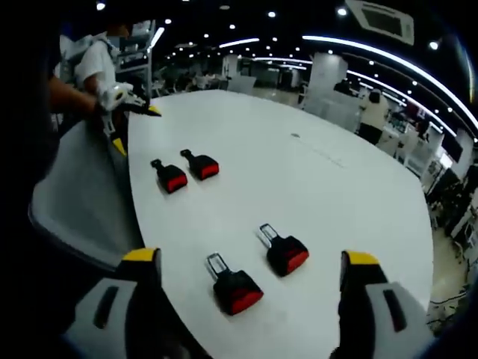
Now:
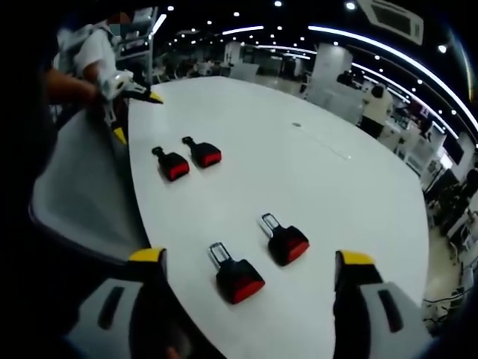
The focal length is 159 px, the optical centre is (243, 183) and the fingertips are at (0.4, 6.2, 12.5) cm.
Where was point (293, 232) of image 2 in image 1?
[292, 242]
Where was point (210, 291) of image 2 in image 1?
[208, 302]
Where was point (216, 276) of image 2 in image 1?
[214, 287]
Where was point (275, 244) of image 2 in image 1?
[273, 255]
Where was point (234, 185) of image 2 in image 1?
[231, 196]
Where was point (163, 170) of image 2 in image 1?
[161, 182]
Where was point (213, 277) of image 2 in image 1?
[211, 287]
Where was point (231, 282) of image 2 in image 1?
[229, 293]
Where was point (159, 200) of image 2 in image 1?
[158, 211]
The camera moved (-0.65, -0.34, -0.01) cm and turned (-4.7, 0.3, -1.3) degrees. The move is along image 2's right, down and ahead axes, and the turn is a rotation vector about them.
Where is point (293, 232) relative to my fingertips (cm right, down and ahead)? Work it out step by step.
Same point in image 1: (292, 242)
Lens distortion: small
Without the rotation = (292, 242) rotated by (4.7, -0.3, 1.3) degrees = (289, 229)
Disparity in x = 289 - 293 = -4 px, too small to triangulate
Depth ≈ 21.8 cm
Right of the camera ≈ 7.4 cm
Down from the camera ≈ 7.2 cm
Offset = (right, down, depth) - fingertips = (7.4, 7.2, 21.8) - (0.4, 6.2, 12.5) = (7.0, 1.0, 9.3) cm
Would the fingertips close on that exact spot? no
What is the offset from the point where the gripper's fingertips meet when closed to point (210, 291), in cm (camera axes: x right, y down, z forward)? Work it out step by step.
Same point in image 1: (208, 302)
Lens distortion: too large to triangulate
Depth ≈ 17.2 cm
Right of the camera ≈ -4.4 cm
Down from the camera ≈ 14.2 cm
Offset = (right, down, depth) - fingertips = (-4.4, 14.2, 17.2) - (0.4, 6.2, 12.5) = (-4.8, 8.0, 4.7) cm
Would the fingertips close on that exact spot? no
